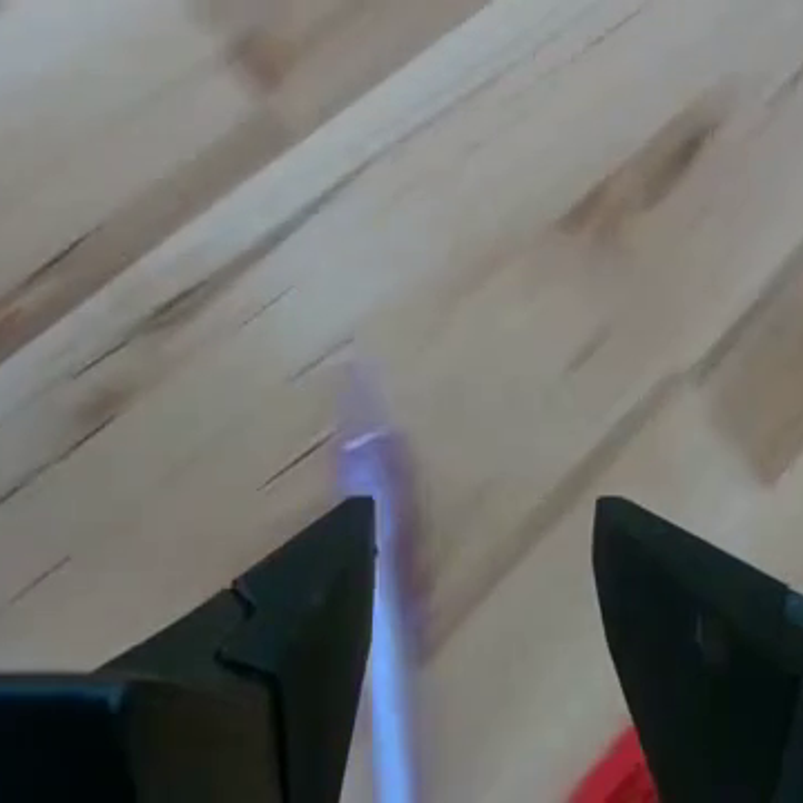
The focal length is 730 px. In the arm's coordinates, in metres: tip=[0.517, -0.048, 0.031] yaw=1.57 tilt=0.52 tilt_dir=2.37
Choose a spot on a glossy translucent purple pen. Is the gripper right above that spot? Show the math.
Glossy translucent purple pen: at (373, 476)
Going straight down, the gripper lands at: (409, 506)
Error right in the picture ≈ -0.007 m
Error up in the picture ≈ 0.006 m
Picture right, in the arm's axes = (cos(yaw), sin(yaw)) = (cos(1.57), sin(1.57)) = (0.001, 1.000)
Picture up, in the arm's axes = (-sin(yaw), cos(yaw)) = (-1.000, 0.001)
Move = error right * picture right + error up * picture up = -0.007 * (0.001, 1.000) + 0.006 * (-1.000, 0.001) = (-0.006, -0.007) m
New position = tip + move = (0.517, -0.048) + (-0.006, -0.007) = (0.511, -0.055) m
Length of the move = sqrt((-0.006)^2 + (-0.007)^2) = 0.009 m
Lined up (within 0.02 m)? 0.009 < 0.02, so yes
